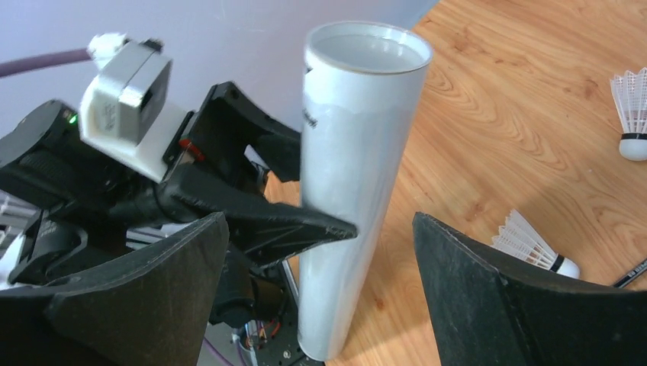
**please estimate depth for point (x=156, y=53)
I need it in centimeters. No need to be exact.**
From the viewpoint of this photo, point (x=156, y=53) is 18 cm away.

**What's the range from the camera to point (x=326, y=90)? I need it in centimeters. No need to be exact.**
The range from the camera to point (x=326, y=90) is 16 cm.

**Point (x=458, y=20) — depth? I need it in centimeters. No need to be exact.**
The estimated depth of point (x=458, y=20) from the camera is 50 cm.

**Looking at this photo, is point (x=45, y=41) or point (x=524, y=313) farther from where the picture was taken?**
Of point (x=45, y=41) and point (x=524, y=313), the one sitting further away is point (x=45, y=41).

